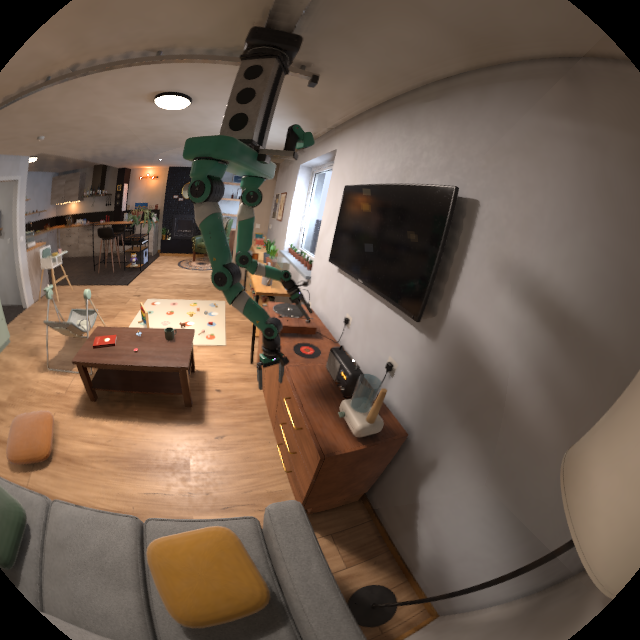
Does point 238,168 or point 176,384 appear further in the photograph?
point 176,384

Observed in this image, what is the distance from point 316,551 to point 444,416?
27.36 inches

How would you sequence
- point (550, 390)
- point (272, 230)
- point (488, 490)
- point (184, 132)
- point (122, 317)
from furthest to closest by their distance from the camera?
point (272, 230)
point (122, 317)
point (184, 132)
point (488, 490)
point (550, 390)

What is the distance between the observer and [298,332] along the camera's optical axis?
1.63 meters

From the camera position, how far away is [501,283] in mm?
635

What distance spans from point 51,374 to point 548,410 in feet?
11.14

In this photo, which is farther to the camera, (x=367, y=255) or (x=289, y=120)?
(x=289, y=120)

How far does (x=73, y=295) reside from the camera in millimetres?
2613

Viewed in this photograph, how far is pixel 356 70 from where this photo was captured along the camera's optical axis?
81.1 centimetres

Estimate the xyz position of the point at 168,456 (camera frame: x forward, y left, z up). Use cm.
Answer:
(123.0, 101.0, -91.0)

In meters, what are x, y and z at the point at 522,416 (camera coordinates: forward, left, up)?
(0.529, -0.626, -0.298)

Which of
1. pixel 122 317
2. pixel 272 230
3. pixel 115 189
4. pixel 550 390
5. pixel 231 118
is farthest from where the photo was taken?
pixel 115 189

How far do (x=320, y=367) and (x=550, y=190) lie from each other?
133.5 centimetres

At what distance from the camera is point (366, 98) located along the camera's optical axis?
1.12 m

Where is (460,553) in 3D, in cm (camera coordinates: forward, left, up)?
(56.3, -59.4, -98.7)

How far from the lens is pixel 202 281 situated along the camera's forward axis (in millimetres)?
4255

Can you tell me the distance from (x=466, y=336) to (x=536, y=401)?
1.151ft

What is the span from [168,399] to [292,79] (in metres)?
2.51

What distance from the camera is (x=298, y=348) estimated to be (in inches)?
58.72

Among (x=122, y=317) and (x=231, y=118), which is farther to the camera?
(x=122, y=317)

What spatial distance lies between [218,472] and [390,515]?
1.08 metres

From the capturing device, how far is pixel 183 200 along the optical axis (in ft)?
16.79

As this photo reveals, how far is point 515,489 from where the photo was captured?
0.48 m
